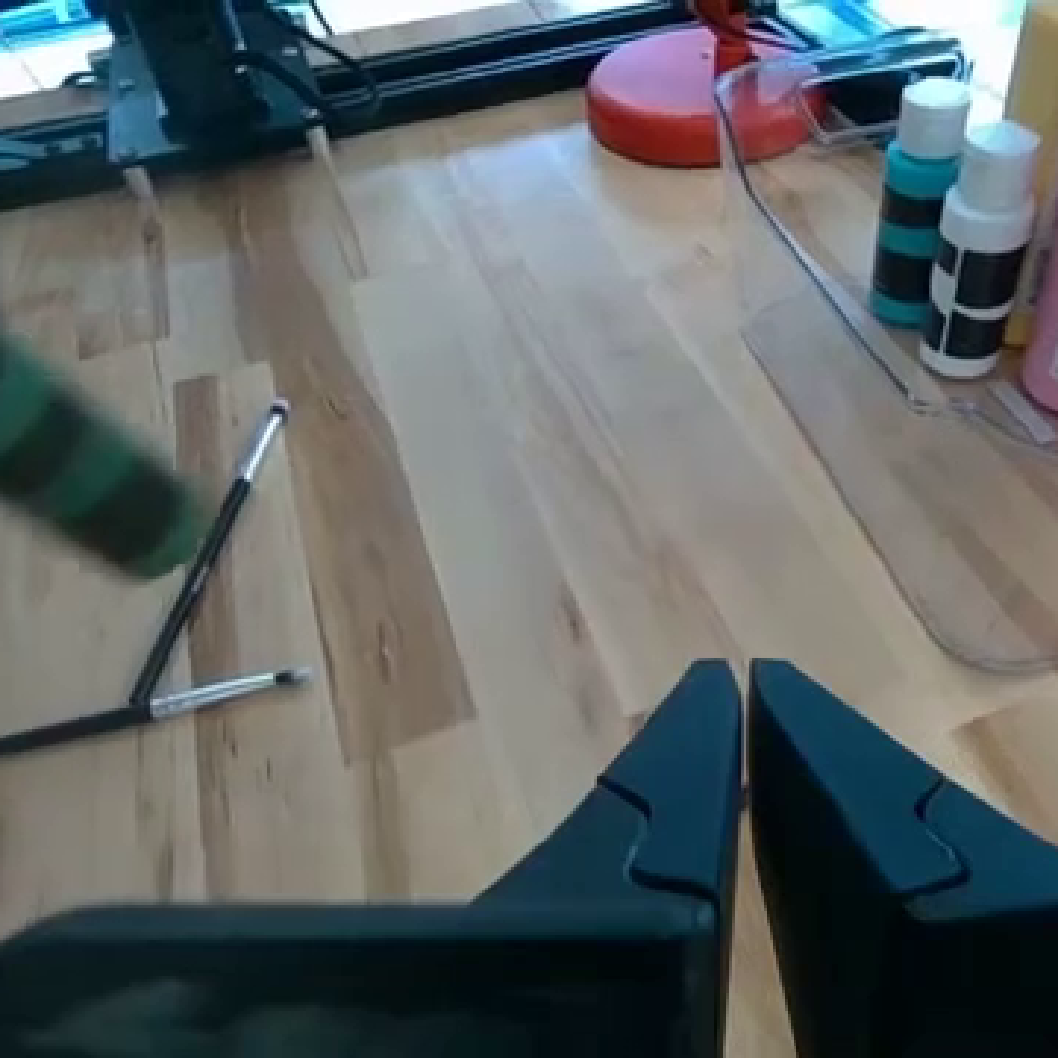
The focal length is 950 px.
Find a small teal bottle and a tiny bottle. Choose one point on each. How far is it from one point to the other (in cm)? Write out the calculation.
Small teal bottle: at (933, 107), depth: about 36.7 cm
Tiny bottle: at (985, 224), depth: about 36.0 cm
Gap in the image plane: about 5.2 cm
Depth gap = 36.7 - 36.0 = 0.7 cm
Distance = sqrt(gap in the image plane^2 + depth gap^2) = sqrt(5.2^2 + 0.7^2) = 5.2 cm
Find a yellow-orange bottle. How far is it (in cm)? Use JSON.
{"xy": [1050, 63], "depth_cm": 33.9}
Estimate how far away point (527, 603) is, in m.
0.340
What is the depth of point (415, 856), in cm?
27.7
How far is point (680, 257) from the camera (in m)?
0.490
